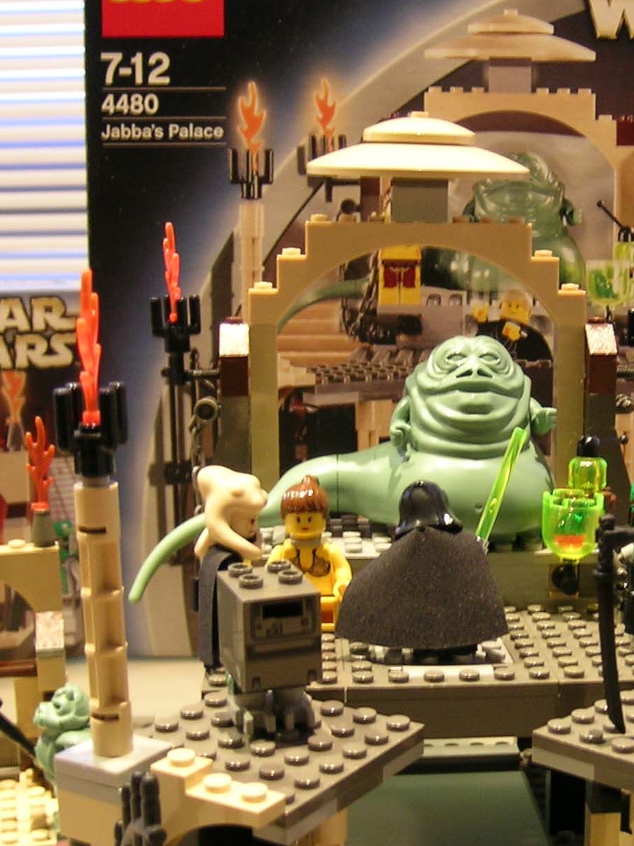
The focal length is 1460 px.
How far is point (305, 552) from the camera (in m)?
0.357
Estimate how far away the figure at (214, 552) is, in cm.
34.4
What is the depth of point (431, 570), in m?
0.333
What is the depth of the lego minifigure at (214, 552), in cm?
34.4
